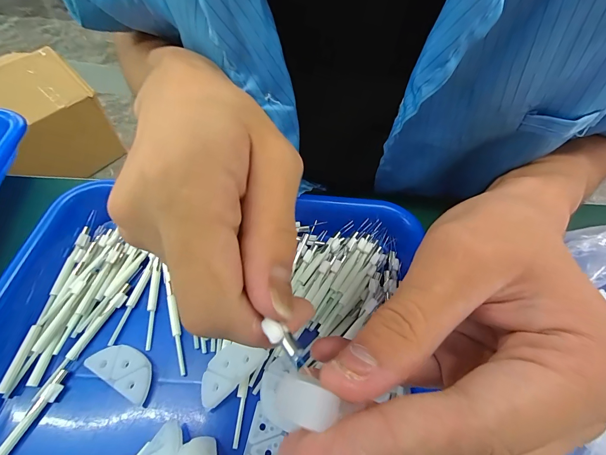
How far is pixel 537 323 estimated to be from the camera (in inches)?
3.61

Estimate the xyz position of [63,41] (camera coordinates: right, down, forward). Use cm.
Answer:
(-124.2, -96.4, 160.1)

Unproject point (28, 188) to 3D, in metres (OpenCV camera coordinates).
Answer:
(-0.214, -0.030, 0.241)

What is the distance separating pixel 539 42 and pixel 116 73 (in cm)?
181.4

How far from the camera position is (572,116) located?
0.165 metres

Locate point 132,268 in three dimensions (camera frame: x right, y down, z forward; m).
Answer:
(-0.111, 0.026, 0.201)

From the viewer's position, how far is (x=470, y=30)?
130 millimetres

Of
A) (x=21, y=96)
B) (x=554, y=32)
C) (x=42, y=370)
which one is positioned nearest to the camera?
(x=554, y=32)

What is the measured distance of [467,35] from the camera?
5.18 inches

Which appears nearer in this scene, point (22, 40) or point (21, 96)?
point (21, 96)

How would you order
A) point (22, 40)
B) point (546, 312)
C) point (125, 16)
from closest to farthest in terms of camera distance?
point (546, 312) → point (125, 16) → point (22, 40)

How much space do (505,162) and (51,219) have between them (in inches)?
11.66

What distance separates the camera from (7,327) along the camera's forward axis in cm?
16.6

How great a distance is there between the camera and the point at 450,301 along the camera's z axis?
0.095 metres

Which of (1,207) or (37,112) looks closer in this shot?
(1,207)

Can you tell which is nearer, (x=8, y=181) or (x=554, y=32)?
(x=554, y=32)

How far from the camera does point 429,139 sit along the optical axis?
201 mm

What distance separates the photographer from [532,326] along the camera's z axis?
92 millimetres

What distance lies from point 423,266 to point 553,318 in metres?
0.038

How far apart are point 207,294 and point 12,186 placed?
24.2 cm

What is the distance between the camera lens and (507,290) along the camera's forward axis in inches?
3.95

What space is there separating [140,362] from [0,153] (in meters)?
0.190

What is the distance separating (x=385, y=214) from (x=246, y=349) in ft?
0.421
